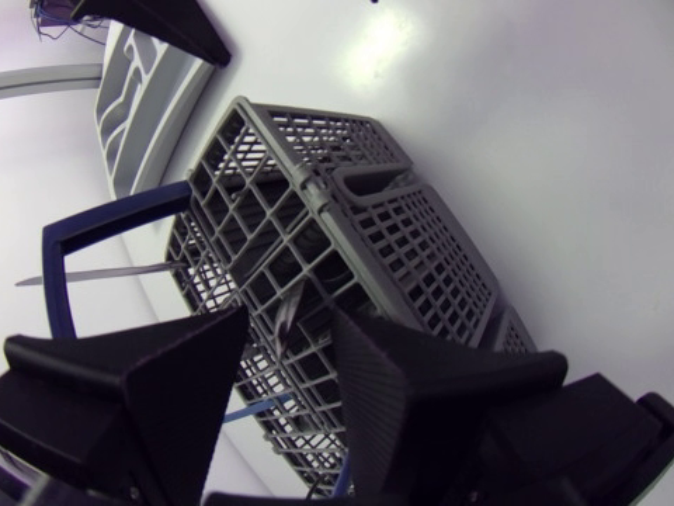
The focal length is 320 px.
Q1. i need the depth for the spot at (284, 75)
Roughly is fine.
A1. 0.25 meters.

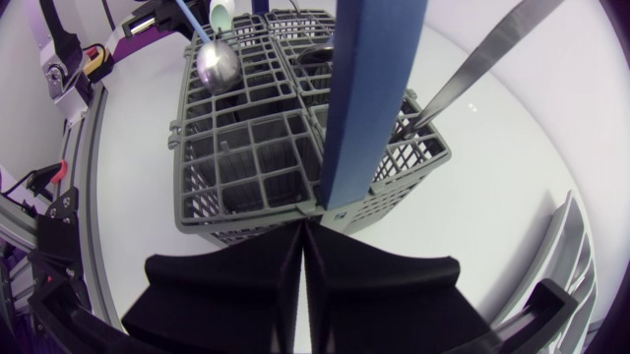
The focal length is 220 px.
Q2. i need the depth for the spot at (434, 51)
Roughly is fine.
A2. 0.42 meters.

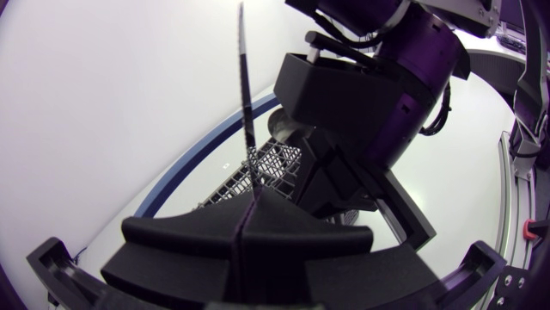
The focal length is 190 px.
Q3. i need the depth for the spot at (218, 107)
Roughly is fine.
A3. 0.77 meters.

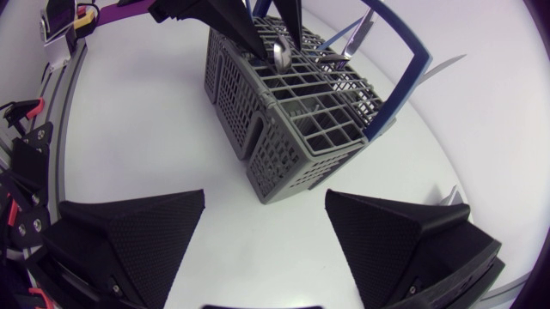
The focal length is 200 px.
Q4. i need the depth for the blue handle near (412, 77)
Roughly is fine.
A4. 0.10 meters.

